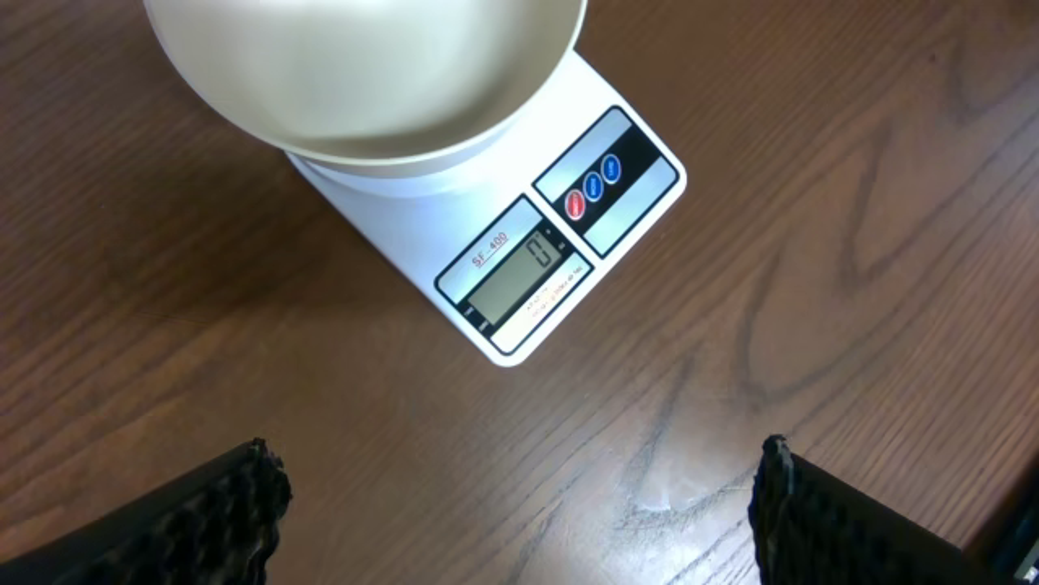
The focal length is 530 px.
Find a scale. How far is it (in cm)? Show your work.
Pixel: (507, 229)
Opposite edges: (396, 267), (591, 70)
Apparent size = √((591 - 396)² + (267 - 70)²) = 277 px
Physical size ≈ 15.1 cm
Depth = focal length × physical size / apparent size = 530 × 15.1 / 277 = 28.9 cm
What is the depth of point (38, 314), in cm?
26.4
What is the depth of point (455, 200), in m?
0.271
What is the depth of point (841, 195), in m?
0.320
